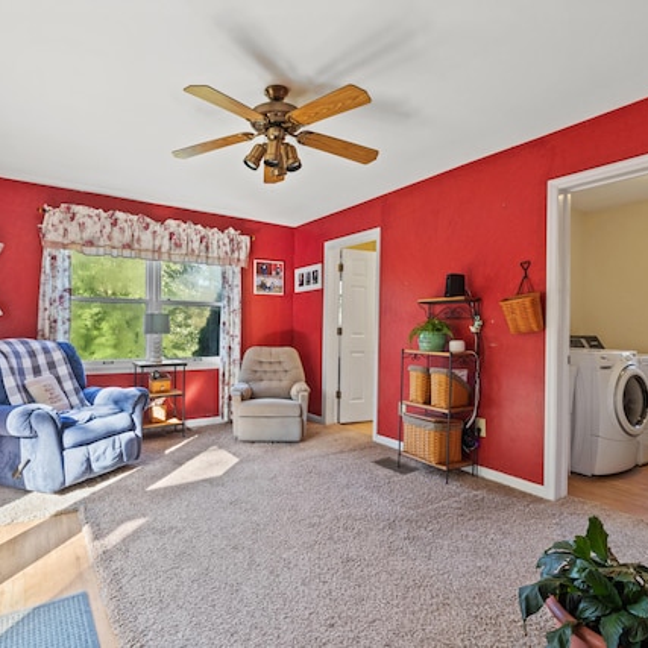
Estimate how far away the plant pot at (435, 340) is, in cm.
337.7
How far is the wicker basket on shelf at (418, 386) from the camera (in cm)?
347.3
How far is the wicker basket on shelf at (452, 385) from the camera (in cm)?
330.1
